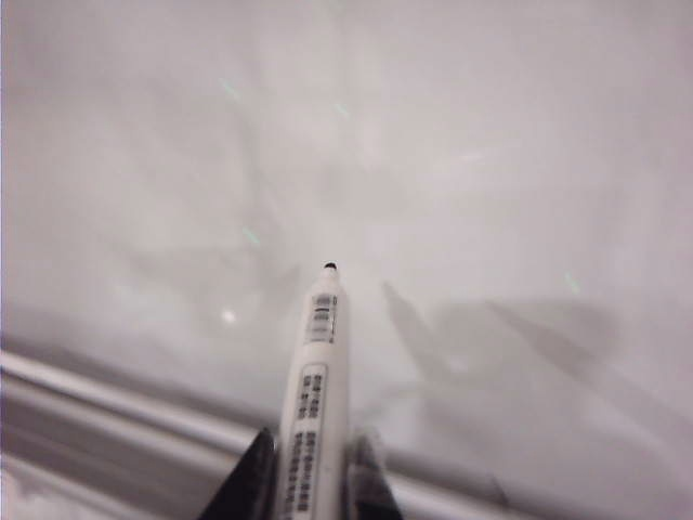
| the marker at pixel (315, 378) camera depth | 0.109 meters |
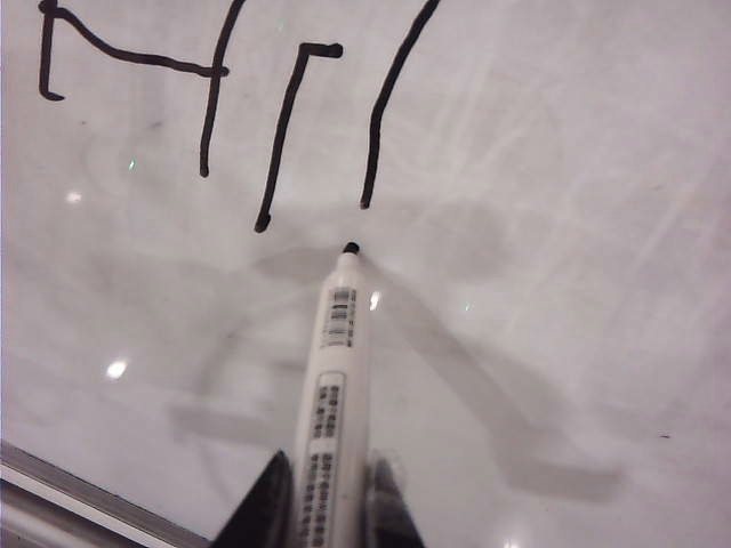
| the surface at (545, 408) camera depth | 0.187 meters |
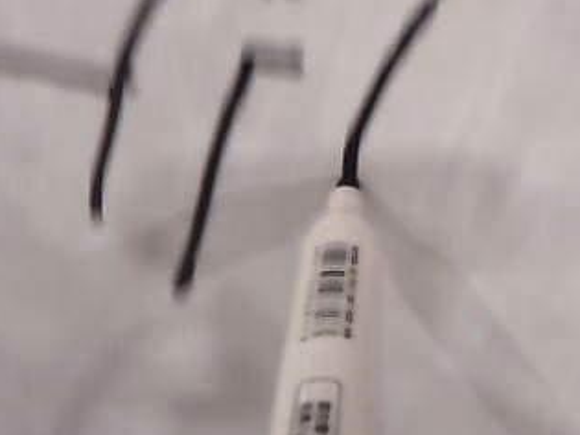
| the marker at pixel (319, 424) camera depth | 0.109 meters |
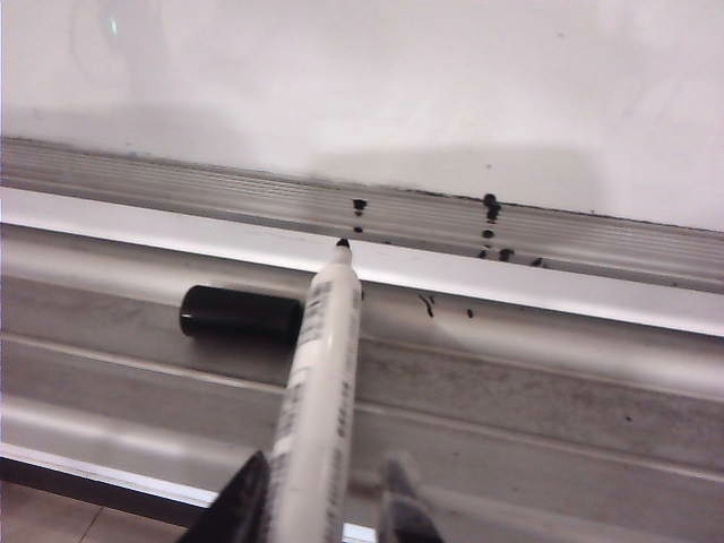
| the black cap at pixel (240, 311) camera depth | 0.147 meters |
